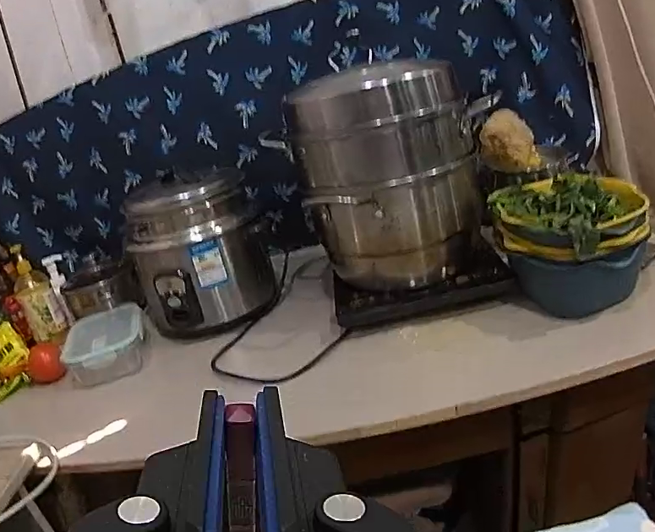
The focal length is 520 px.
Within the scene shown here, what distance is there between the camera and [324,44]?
982 mm

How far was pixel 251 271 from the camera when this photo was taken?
896 millimetres

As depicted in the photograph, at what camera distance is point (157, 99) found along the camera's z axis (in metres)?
1.011

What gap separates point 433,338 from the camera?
72.7cm

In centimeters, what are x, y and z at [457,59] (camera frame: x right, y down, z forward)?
(27.9, -42.1, 100.3)

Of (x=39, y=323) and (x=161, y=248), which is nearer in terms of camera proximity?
(x=161, y=248)

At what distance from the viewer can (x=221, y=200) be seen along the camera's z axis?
0.855 metres

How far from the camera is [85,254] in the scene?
3.825ft

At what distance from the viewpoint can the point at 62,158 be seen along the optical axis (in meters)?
1.056

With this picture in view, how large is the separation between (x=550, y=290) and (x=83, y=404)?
0.725 metres

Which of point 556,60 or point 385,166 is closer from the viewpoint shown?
point 385,166

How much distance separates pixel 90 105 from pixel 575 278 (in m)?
0.980

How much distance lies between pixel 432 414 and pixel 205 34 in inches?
32.52

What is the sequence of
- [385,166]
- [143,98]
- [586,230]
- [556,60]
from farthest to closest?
[143,98]
[556,60]
[385,166]
[586,230]

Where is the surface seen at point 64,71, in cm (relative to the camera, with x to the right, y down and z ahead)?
(-61.1, -47.6, 107.8)

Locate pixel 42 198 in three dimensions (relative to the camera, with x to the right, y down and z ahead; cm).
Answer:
(-66.7, -16.5, 110.2)

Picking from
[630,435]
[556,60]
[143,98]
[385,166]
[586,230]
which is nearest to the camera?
[586,230]

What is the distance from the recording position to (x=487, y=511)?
949mm

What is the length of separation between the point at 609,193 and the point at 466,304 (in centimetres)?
27.7

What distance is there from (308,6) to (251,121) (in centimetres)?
26.6

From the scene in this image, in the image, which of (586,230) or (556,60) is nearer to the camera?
(586,230)

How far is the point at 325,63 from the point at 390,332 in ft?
1.819

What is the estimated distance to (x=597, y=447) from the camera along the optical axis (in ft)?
2.498
